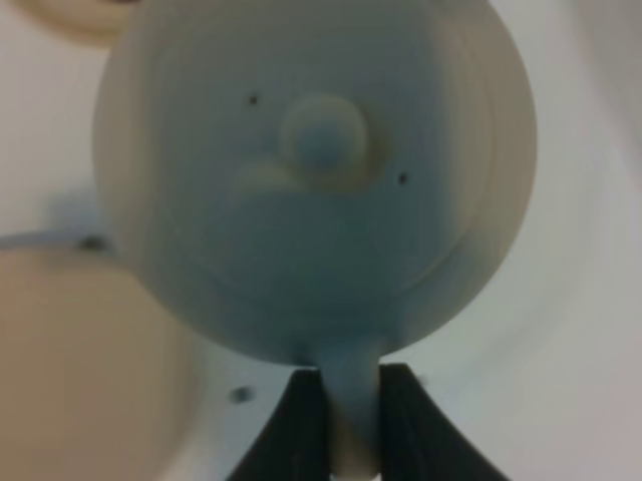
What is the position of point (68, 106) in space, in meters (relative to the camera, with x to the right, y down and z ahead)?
(-0.085, -0.047, 0.206)

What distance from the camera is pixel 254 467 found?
8.3cm

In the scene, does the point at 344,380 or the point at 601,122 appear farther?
the point at 601,122

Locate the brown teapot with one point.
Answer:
[301, 200]

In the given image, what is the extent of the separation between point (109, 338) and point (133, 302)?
0.049ft

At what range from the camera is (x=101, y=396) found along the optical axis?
0.219m

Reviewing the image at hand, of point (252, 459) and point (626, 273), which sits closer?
point (252, 459)

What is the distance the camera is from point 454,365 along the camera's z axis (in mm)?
320

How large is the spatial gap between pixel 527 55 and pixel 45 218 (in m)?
0.243

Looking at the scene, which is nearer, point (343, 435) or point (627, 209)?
point (343, 435)

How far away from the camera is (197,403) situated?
0.822 ft

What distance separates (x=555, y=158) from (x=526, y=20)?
2.97 inches

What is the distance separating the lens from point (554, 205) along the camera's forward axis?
340 mm

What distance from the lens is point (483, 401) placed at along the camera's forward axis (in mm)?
335

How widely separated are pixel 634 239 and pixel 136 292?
311mm

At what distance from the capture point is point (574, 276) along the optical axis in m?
0.358

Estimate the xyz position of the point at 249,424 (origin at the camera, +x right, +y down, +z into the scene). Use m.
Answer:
(-0.030, 0.079, 0.265)

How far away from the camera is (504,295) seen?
0.330 meters
